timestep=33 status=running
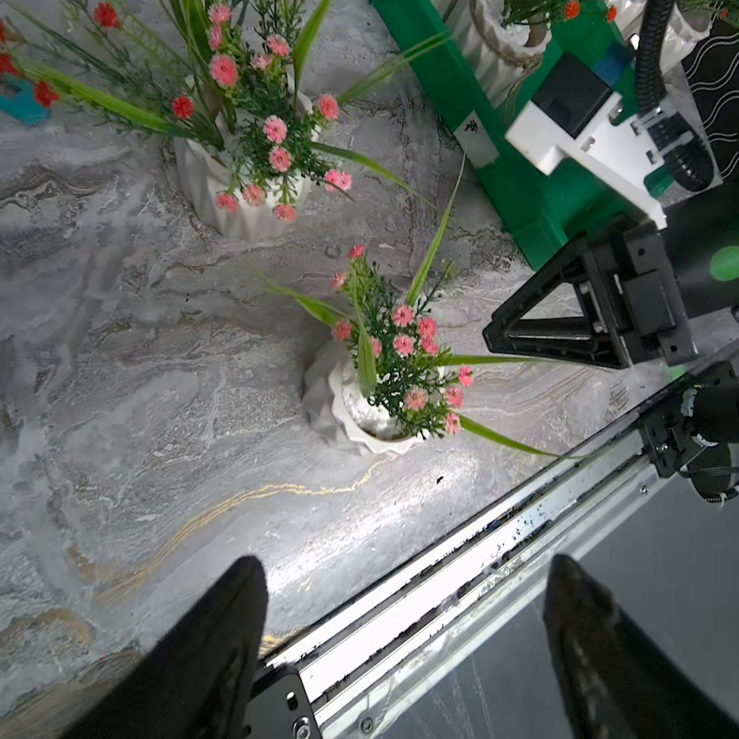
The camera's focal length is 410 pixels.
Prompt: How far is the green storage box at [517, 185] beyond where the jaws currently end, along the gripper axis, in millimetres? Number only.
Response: 351

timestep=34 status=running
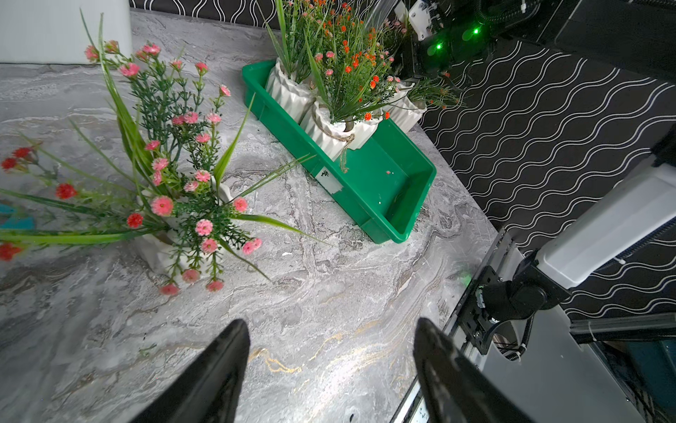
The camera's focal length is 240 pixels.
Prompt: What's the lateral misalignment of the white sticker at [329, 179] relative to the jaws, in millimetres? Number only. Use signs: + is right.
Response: -6

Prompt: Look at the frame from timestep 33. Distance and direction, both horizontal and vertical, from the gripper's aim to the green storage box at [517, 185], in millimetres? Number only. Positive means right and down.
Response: (+103, -41)

